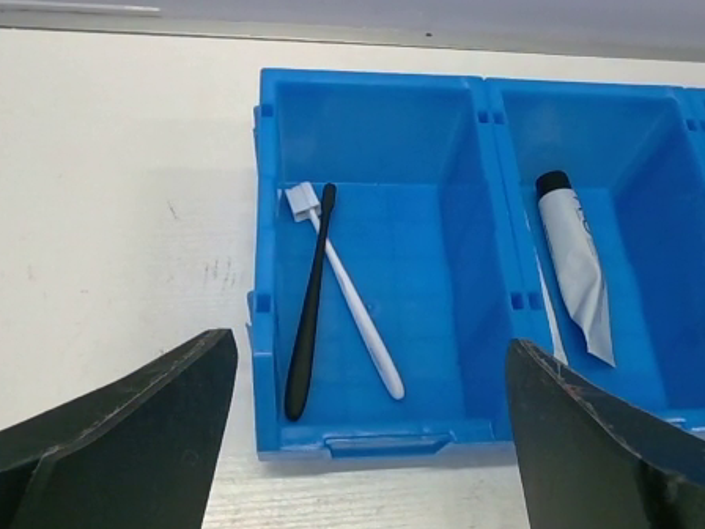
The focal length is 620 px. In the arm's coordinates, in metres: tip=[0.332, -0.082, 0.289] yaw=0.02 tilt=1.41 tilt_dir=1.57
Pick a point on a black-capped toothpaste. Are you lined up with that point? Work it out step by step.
Black-capped toothpaste: at (576, 270)
Where the gripper would land, going straight down: (323, 523)
Gap right in the picture ≈ 0.173 m
Gap up in the picture ≈ 0.177 m
Picture right, in the arm's axes = (cos(yaw), sin(yaw)) = (cos(0.02), sin(0.02)) = (1.000, 0.020)
Picture up, in the arm's axes = (-sin(yaw), cos(yaw)) = (-0.020, 1.000)
Move = gap right × picture right + gap up × picture up = 0.173 × (1.000, 0.020) + 0.177 × (-0.020, 1.000) = (0.169, 0.180) m
Goal = tip + move = (0.332, -0.082) + (0.169, 0.180) = (0.501, 0.098) m
Length of the move = √(0.169² + 0.180²) = 0.247 m
Lined up (within 0.02 m)? 0.247 ≥ 0.02, so no
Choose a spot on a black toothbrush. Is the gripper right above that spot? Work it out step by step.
Black toothbrush: at (310, 307)
Where the gripper would land, going straight down: (323, 523)
Gap right in the picture ≈ -0.019 m
Gap up in the picture ≈ 0.136 m
Picture right, in the arm's axes = (cos(yaw), sin(yaw)) = (cos(0.02), sin(0.02)) = (1.000, 0.020)
Picture up, in the arm's axes = (-sin(yaw), cos(yaw)) = (-0.020, 1.000)
Move = gap right × picture right + gap up × picture up = -0.019 × (1.000, 0.020) + 0.136 × (-0.020, 1.000) = (-0.022, 0.136) m
Goal = tip + move = (0.332, -0.082) + (-0.022, 0.136) = (0.310, 0.054) m
Length of the move = √((-0.022)² + 0.136²) = 0.138 m
Lined up (within 0.02 m)? 0.138 ≥ 0.02, so no
